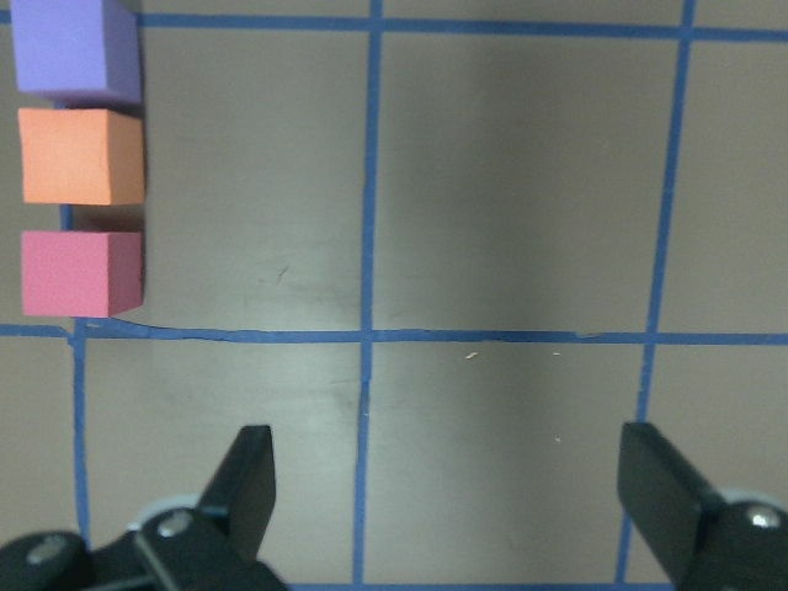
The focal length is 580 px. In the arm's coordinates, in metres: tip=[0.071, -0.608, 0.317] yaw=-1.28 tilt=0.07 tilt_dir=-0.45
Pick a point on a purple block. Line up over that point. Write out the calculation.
Purple block: pixel (75, 46)
Where the gripper would land: (407, 283)
Offset right in the picture: about -0.216 m
Offset up in the picture: about 0.169 m
Picture right, in the arm's axes = (cos(yaw), sin(yaw)) = (cos(-1.28), sin(-1.28)) = (0.287, -0.958)
Picture up, in the arm's axes = (-sin(yaw), cos(yaw)) = (0.958, 0.287)
Move = offset right * picture right + offset up * picture up = -0.216 * (0.287, -0.958) + 0.169 * (0.958, 0.287) = (0.100, 0.255) m
Target = tip + move = (0.071, -0.608) + (0.100, 0.255) = (0.171, -0.353) m
Distance to move = sqrt(0.100^2 + 0.255^2) = 0.274 m
Lined up to begin with (within 0.02 m)? 0.274 >= 0.02, so no
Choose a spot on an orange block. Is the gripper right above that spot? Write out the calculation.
Orange block: pixel (83, 159)
Where the gripper would land: (407, 283)
Offset right in the picture: about -0.223 m
Offset up in the picture: about 0.098 m
Picture right, in the arm's axes = (cos(yaw), sin(yaw)) = (cos(-1.28), sin(-1.28)) = (0.287, -0.958)
Picture up, in the arm's axes = (-sin(yaw), cos(yaw)) = (0.958, 0.287)
Move = offset right * picture right + offset up * picture up = -0.223 * (0.287, -0.958) + 0.098 * (0.958, 0.287) = (0.030, 0.242) m
Target = tip + move = (0.071, -0.608) + (0.030, 0.242) = (0.101, -0.366) m
Distance to move = sqrt(0.030^2 + 0.242^2) = 0.244 m
Lined up (within 0.02 m)? 0.244 >= 0.02, so no
